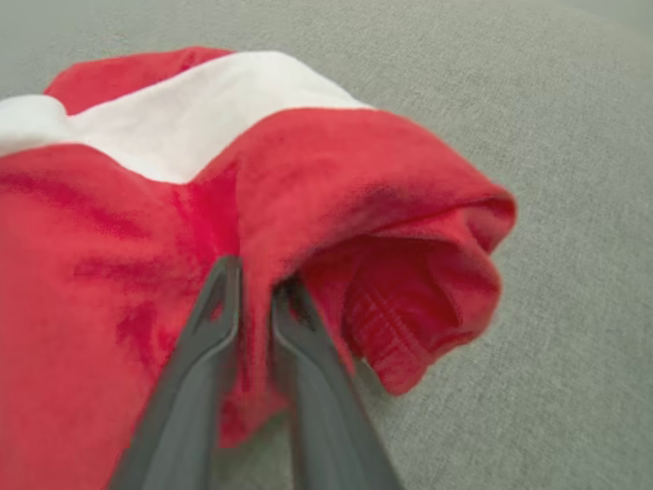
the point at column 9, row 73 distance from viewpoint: 255 millimeters
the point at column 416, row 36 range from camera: 348 millimeters
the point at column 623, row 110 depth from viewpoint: 318 millimeters
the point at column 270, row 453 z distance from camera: 134 millimeters
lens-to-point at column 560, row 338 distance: 193 millimeters
